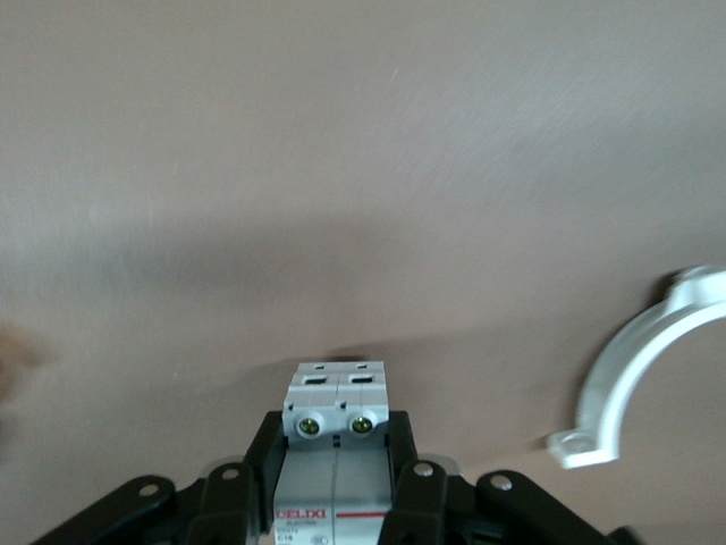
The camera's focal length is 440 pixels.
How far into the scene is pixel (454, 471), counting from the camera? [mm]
216
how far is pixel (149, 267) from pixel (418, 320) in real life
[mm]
124
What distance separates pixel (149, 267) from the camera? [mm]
196
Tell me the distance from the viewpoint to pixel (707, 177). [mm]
194
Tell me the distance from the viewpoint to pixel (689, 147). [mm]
192
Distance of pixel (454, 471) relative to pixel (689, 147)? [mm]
184
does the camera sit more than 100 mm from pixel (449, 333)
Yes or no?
Yes.
